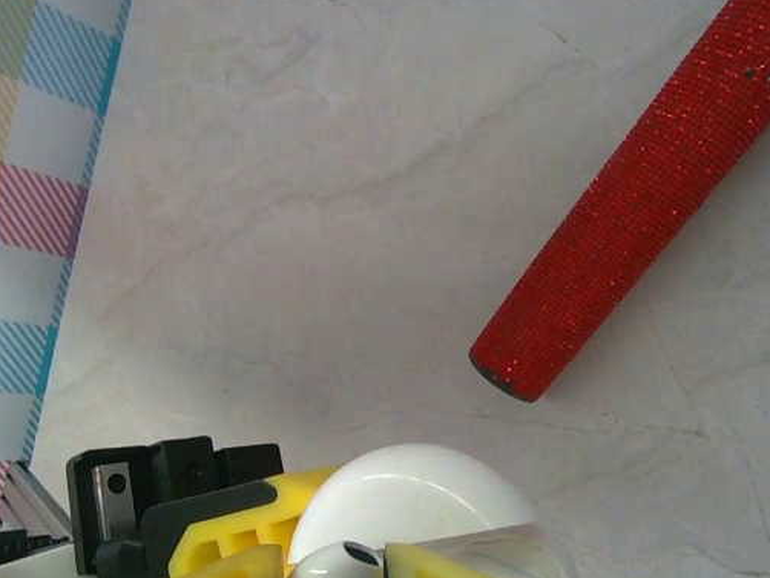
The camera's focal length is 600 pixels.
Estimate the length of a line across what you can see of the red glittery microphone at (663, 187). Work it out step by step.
Actual size ≈ 3.8 cm
Endpoints: (616, 151), (693, 211)
Size in pixels = √((693 − 616)² + (211 − 151)²) = 98 px
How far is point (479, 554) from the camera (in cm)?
10.6
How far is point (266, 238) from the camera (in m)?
0.443
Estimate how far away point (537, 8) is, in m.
0.311
